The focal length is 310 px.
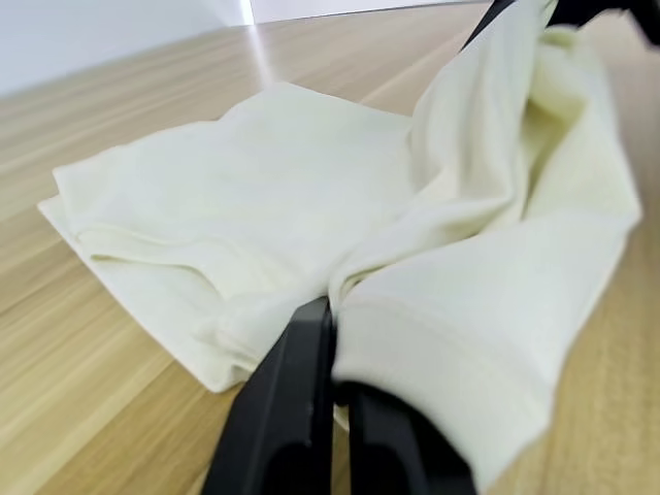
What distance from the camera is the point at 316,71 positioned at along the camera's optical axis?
0.38 metres

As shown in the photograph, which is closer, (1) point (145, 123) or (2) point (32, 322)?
(2) point (32, 322)

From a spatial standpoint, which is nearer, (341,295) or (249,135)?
(341,295)

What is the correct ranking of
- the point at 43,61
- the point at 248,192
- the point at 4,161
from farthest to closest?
1. the point at 43,61
2. the point at 4,161
3. the point at 248,192

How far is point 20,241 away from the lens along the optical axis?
0.614 feet

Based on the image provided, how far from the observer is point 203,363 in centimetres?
11.2

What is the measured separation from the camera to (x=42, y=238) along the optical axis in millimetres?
185

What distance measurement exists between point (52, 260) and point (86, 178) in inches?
2.60

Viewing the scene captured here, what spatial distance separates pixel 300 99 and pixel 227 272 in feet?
0.65

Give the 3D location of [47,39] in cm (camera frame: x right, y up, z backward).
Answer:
(-48.8, 38.8, -51.5)

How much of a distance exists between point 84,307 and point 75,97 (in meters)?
0.45

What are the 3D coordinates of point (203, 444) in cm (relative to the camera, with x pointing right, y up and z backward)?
(-4.4, -5.9, -10.4)

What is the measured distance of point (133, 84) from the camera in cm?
44.0

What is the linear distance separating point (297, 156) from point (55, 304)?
0.16 metres

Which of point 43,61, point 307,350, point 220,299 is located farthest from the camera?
point 43,61

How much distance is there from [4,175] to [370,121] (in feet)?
1.05

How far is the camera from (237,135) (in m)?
0.23

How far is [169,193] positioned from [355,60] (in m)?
0.33

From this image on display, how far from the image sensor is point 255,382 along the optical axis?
6.1 centimetres

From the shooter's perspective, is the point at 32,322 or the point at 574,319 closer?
the point at 574,319

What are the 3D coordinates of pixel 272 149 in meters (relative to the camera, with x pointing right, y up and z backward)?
(-0.044, 0.084, -0.221)

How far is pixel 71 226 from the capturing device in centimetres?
17.5

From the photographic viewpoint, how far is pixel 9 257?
0.580ft
